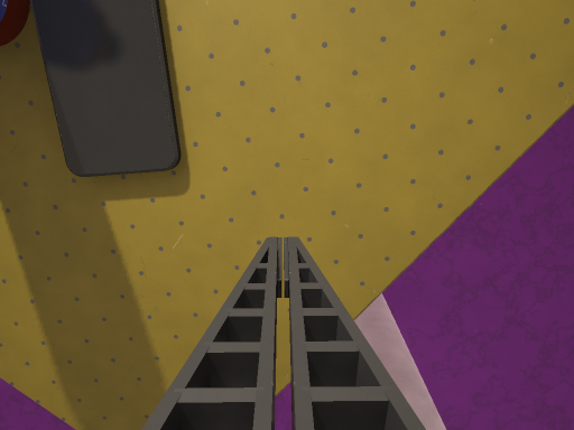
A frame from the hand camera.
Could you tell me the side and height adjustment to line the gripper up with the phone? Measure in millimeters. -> 96 millimeters left, 55 millimeters up
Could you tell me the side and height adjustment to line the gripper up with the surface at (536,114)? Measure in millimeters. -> 141 millimeters right, 40 millimeters up
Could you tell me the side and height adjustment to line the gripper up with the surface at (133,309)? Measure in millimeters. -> 100 millimeters left, 86 millimeters down
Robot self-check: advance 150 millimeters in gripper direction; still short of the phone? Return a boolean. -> False
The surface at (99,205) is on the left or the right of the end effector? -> Left
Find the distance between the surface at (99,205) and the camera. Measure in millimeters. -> 223 millimeters
